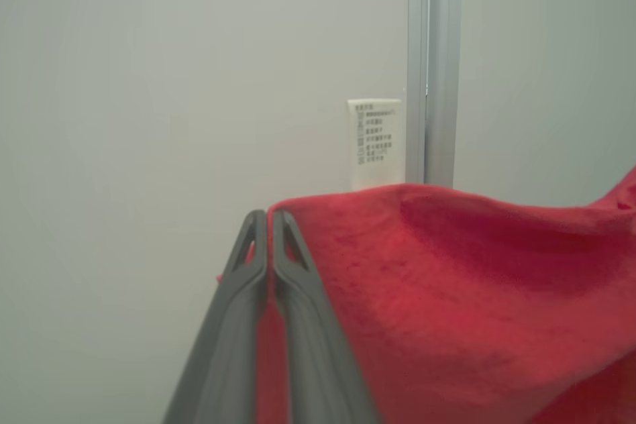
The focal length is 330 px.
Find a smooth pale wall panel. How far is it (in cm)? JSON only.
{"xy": [47, 143], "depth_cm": 37.5}
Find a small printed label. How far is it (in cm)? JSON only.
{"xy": [375, 143], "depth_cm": 43.1}
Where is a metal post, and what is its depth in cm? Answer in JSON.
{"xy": [433, 61], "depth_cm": 43.2}
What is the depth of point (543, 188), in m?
0.474
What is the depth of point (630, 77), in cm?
45.9
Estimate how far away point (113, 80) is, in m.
0.375
